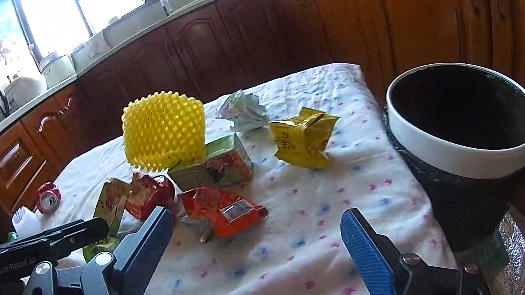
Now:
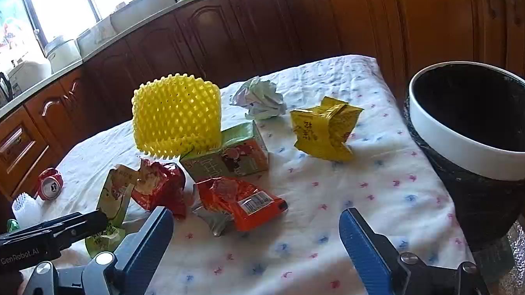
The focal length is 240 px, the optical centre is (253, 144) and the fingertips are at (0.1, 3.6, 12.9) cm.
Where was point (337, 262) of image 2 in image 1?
[310, 264]
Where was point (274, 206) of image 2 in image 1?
[254, 213]
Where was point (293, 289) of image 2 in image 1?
[270, 289]
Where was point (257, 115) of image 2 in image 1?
[242, 127]
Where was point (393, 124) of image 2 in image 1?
[372, 130]
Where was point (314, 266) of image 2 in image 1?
[289, 268]
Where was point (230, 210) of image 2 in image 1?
[212, 218]
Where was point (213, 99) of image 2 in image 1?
[197, 114]
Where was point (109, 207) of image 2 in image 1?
[104, 218]
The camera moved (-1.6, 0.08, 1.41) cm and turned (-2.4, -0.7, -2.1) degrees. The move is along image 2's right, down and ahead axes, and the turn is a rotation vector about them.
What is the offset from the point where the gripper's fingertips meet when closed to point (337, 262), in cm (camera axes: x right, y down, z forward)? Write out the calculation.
Match in image 1: (310, 264)
Lens distortion: too large to triangulate
Depth ≈ 13.8 cm
Right of the camera ≈ 5.5 cm
Down from the camera ≈ 7.8 cm
From the fingertips = (right, down, depth) - fingertips = (5.5, 7.8, 13.8) - (0.1, 3.6, 12.9) = (5.4, 4.2, 0.9) cm
Is that point where the fingertips would close? no
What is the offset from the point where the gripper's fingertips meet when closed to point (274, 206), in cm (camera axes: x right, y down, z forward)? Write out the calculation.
Match in image 1: (254, 213)
Lens distortion: small
Corrected for the turn = (254, 213) rotated by (2.4, 0.7, 2.1) degrees = (255, 202)
Parallax in x = 255 - 274 = -19 px
Pixels from centre = 255 - 253 = 2 px
Depth = (focal length · move right - pixels from centre · move ahead) / parallax = (240 · (-1.6) - 2 · 1.41) / (-19) = (-384 - 2.82) / (-19) = -386.82 / (-19) = 20.4 cm
Right of the camera = (x - centre x) · depth / focal length = (274 - 253) · 20.4 / 240 = 1.8 cm
Down from the camera = (y - centre y) · depth / focal length = (206 - 144) · 20.4 / 240 = 5.3 cm
From the fingertips = (right, down, depth) - fingertips = (1.8, 5.3, 20.4) - (0.1, 3.6, 12.9) = (1.7, 1.7, 7.5) cm
Is that point where the fingertips would close? no
